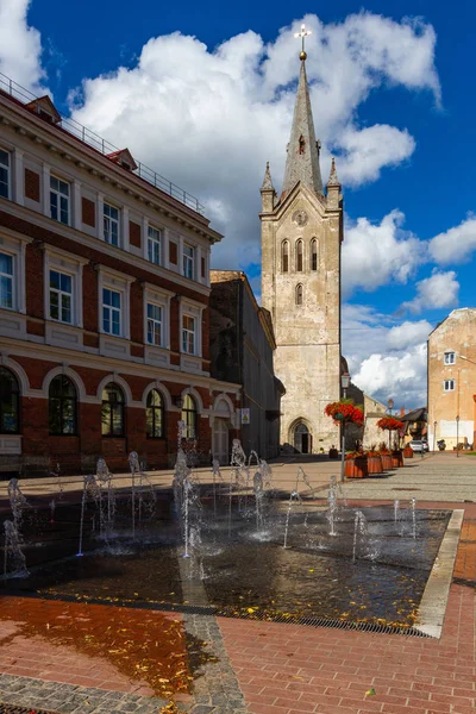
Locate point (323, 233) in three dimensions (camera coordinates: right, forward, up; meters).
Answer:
(9.11, 67.75, 13.19)

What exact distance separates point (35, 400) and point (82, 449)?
9.98 feet

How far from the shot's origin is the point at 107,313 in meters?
26.5

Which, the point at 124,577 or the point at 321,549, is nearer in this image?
the point at 124,577

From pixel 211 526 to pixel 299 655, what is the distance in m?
6.80

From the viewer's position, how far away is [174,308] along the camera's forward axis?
3078 centimetres

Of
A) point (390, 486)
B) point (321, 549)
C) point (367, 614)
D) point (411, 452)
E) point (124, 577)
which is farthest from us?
point (411, 452)

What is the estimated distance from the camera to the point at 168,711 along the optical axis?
3535mm

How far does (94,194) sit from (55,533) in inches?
727

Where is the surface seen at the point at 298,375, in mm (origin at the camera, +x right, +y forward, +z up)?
(6360, 66938, -1952)

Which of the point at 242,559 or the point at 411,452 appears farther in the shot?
the point at 411,452

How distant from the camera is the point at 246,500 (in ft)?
51.0

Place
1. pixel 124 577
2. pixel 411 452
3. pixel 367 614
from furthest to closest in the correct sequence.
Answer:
pixel 411 452 → pixel 124 577 → pixel 367 614

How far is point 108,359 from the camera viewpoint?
84.0 feet

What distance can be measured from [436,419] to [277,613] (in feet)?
217

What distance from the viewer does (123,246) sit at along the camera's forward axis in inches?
1080

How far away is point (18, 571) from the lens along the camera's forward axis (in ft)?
23.8

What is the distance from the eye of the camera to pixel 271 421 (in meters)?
52.8

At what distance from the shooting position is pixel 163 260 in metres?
30.3

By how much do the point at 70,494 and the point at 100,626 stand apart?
12.2m

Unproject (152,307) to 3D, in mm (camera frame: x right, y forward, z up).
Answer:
(-3960, 29438, 2298)

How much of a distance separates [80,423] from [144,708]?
841 inches
